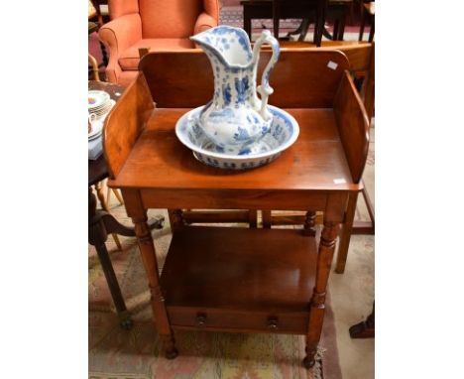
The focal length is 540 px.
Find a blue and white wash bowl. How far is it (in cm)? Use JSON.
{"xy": [235, 152], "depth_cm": 159.5}
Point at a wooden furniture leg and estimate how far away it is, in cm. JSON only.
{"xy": [151, 270], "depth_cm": 180.7}
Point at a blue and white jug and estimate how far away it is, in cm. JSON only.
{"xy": [236, 87], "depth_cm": 154.2}
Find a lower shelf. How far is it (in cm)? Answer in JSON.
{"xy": [240, 280], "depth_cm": 203.1}
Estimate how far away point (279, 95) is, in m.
1.871
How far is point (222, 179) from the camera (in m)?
1.552
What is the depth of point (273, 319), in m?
1.922
